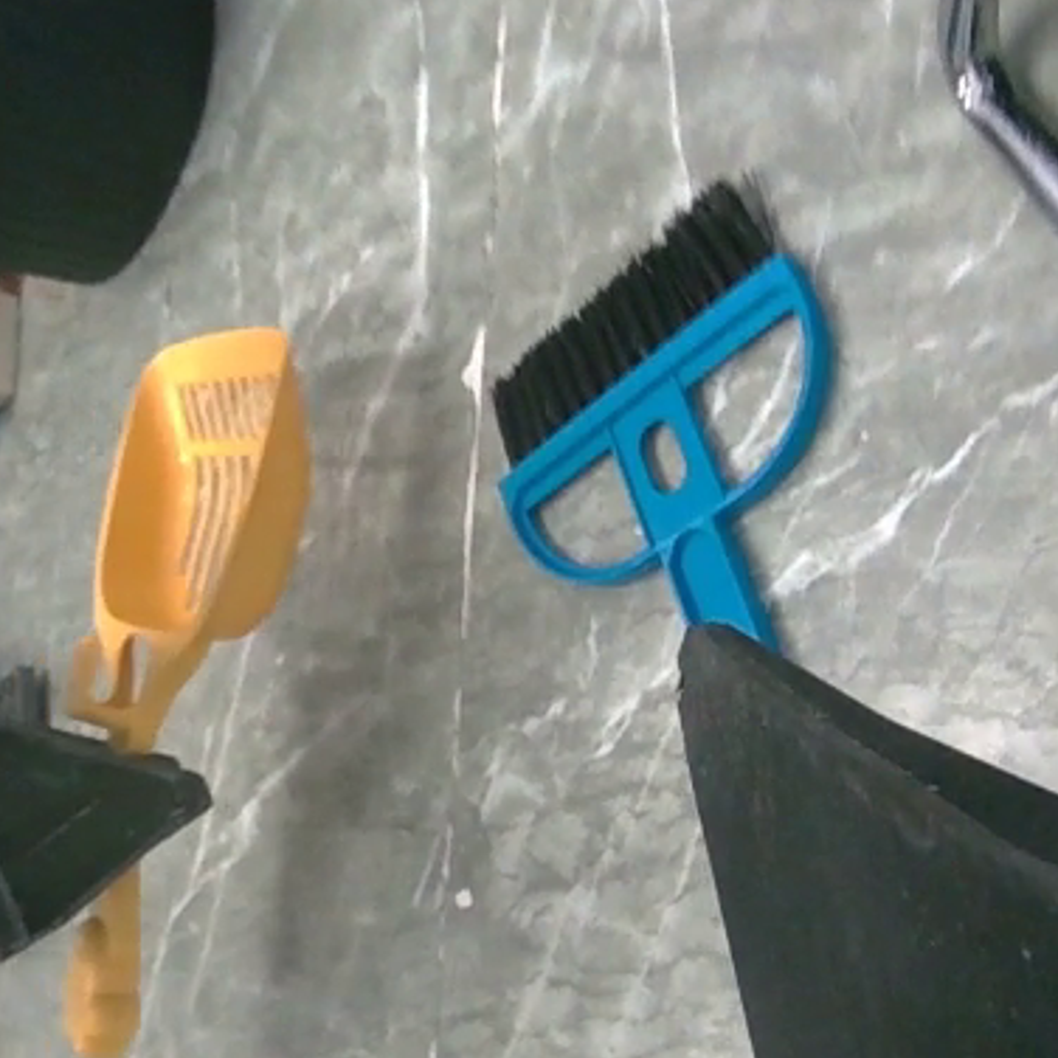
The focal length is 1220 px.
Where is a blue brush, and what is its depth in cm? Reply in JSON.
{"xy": [595, 389], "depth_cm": 34.0}
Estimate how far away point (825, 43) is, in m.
0.304
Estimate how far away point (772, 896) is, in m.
0.115
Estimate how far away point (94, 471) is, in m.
0.616
